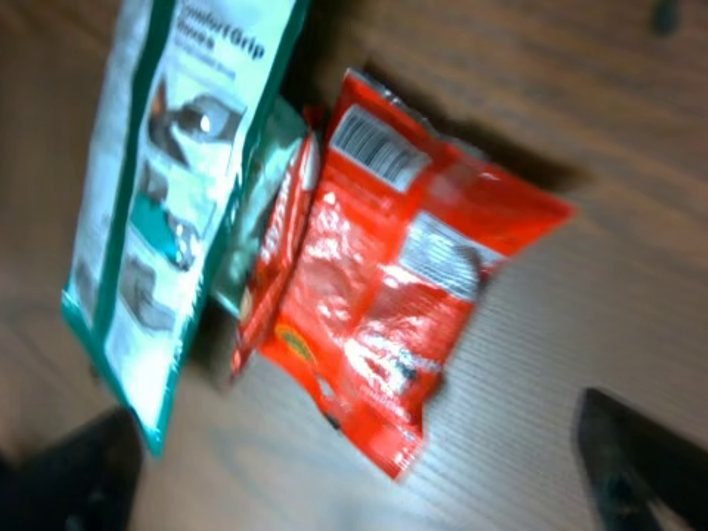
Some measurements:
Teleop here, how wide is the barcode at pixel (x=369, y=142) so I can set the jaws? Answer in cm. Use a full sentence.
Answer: The real width of the barcode at pixel (x=369, y=142) is roughly 2 cm.
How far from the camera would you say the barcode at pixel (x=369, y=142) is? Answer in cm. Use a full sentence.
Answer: Along the camera's viewing axis, the barcode at pixel (x=369, y=142) is 20 cm out.
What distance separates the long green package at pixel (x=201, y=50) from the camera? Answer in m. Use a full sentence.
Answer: Relative to the camera, the long green package at pixel (x=201, y=50) sits at a depth of 0.19 m.
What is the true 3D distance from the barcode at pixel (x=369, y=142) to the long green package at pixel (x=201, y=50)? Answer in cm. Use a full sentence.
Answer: The 3D distance between the barcode at pixel (x=369, y=142) and the long green package at pixel (x=201, y=50) comes to 8 cm.
